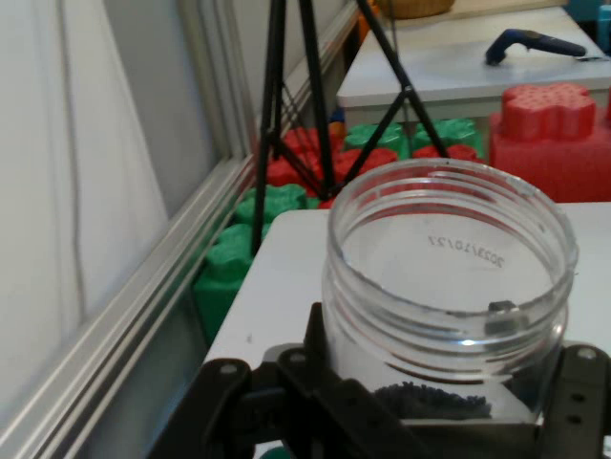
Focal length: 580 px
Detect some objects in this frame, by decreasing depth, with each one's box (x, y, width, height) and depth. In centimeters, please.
1. dark blue handheld tool: [486, 29, 101, 37]; 132.0 cm
2. red plastic block: [284, 127, 59, 29]; 130.3 cm
3. green plastic block: [345, 123, 64, 37]; 126.2 cm
4. green plastic block: [412, 119, 73, 40]; 122.4 cm
5. red plastic block: [334, 148, 64, 34]; 117.9 cm
6. red plastic block: [267, 152, 55, 44]; 116.2 cm
7. red plastic block: [412, 144, 72, 20]; 113.8 cm
8. green plastic block: [306, 197, 15, 12]; 109.8 cm
9. green plastic block: [235, 184, 72, 40]; 105.4 cm
10. black tripod: [252, 0, 196, 254]; 102.5 cm
11. green plastic block: [193, 224, 60, 119]; 90.2 cm
12. red plastic block: [490, 83, 121, 120]; 84.1 cm

